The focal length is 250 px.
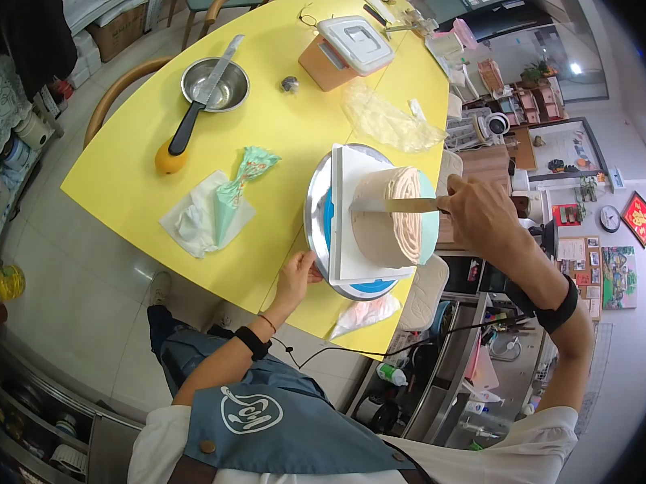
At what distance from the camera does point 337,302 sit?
62.3 cm

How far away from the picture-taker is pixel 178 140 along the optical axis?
0.348 m

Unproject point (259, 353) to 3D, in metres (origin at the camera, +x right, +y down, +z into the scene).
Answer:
(-0.094, 0.168, 0.336)

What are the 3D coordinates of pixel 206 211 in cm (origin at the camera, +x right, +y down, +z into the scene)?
(-21.9, -5.8, 42.7)

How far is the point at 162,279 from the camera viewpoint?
904mm

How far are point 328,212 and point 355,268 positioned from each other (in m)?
0.118

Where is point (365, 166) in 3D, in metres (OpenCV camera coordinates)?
(0.092, -0.160, 0.509)

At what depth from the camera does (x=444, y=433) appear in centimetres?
122.8

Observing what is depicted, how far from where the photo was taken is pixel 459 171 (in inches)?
43.86

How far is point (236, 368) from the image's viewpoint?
31.0 cm

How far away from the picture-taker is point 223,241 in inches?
17.76

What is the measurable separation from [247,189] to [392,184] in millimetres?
295

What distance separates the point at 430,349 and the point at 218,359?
5.233 ft

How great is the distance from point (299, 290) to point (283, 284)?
31mm

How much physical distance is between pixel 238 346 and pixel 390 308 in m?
0.533

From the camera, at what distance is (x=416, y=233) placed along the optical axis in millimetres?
440

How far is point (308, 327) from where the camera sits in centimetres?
59.4
